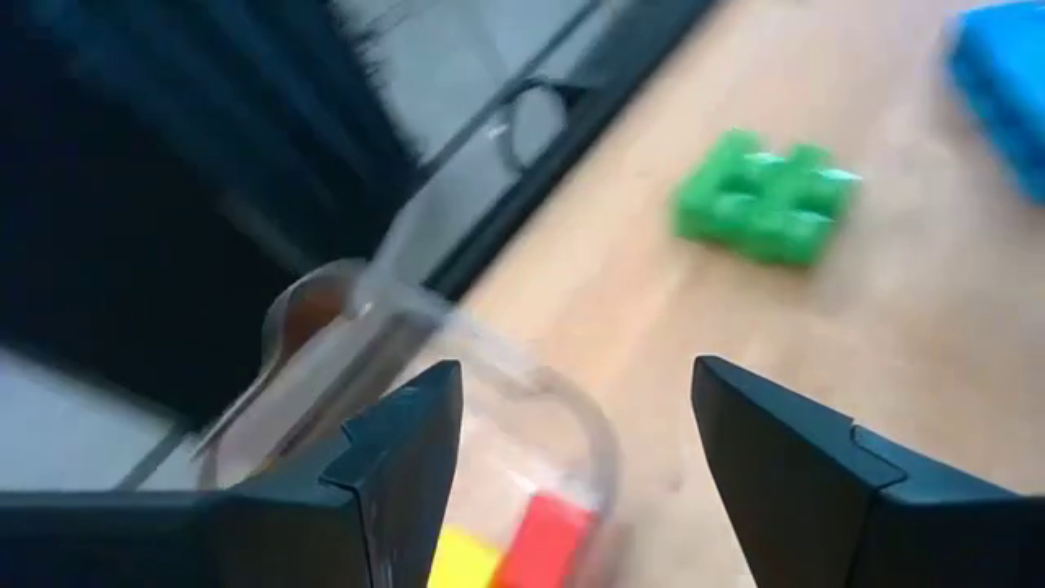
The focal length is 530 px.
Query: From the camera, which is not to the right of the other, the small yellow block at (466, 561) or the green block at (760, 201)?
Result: the small yellow block
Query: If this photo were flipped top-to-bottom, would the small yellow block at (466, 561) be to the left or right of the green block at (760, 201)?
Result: left
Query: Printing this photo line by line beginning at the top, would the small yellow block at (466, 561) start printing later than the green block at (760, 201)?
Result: yes
